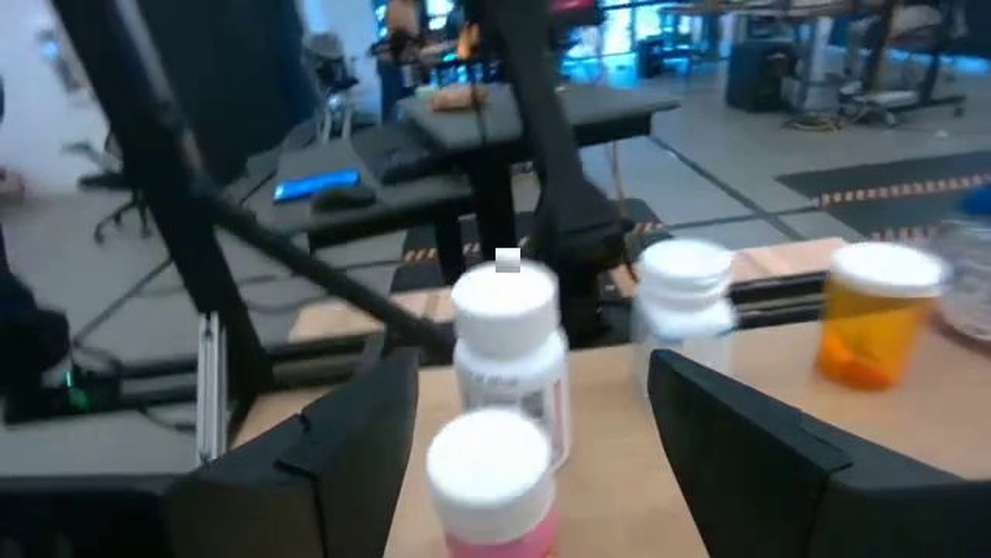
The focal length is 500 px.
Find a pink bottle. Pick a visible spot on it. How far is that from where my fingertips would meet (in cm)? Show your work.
Where the fingertips would meet: pixel (539, 369), depth ≈ 10.9 cm
Pink bottle: pixel (494, 475), depth ≈ 14.7 cm
Ahead = object depth - fingertip depth = 14.7 - 10.9 = 3.8 cm
Right of the fingertips ≈ -0.9 cm
Down from the fingertips ≈ 3.8 cm
Straight-line distance = √(ahead² + right² + down²) = √(3.8² + (-0.9)² + 3.8²) = 5.4 cm
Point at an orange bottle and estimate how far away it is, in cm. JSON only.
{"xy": [875, 316], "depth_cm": 23.7}
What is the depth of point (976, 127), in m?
3.520
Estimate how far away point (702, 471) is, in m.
0.085
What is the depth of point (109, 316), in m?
2.480
